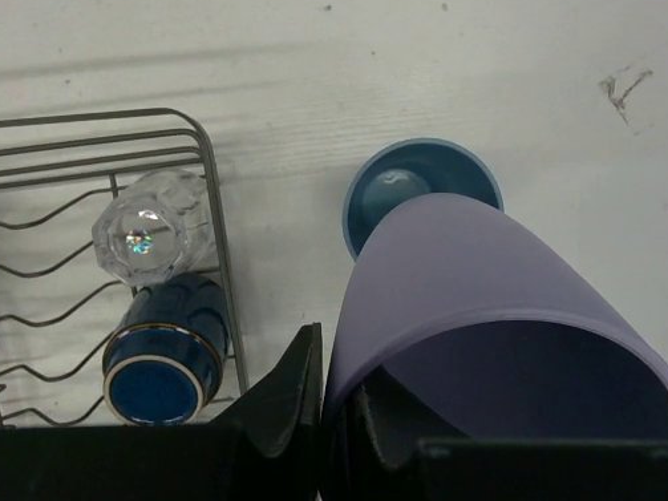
> The point at column 537, row 362 from the point at column 364, row 308, distance, in cm?
7.5
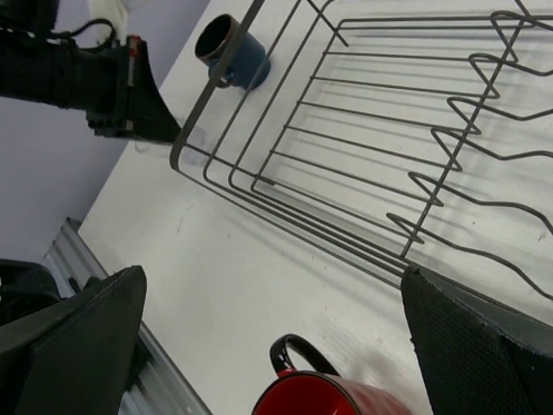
> The point at column 303, row 348 from the point at column 435, row 403, distance, in cm?
19.7
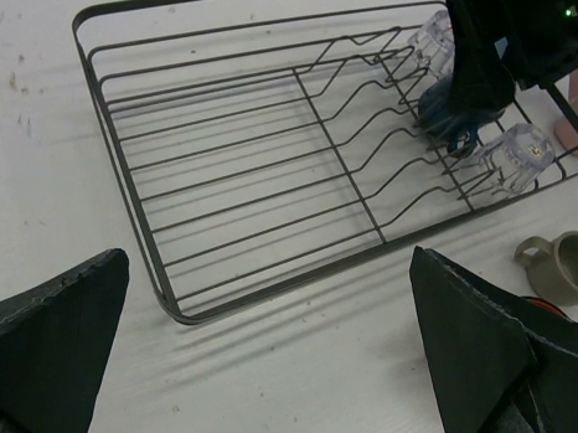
> The point at column 103, row 118 from the point at column 426, row 8, distance, in cm?
44.3
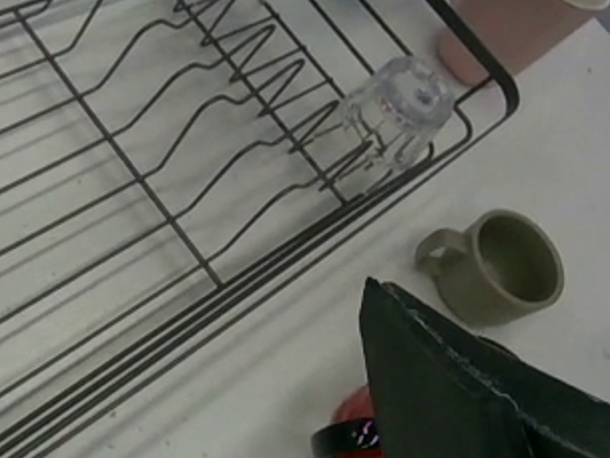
> The point at column 530, row 55 from the point at column 602, row 207, distance, in cm?
13.8
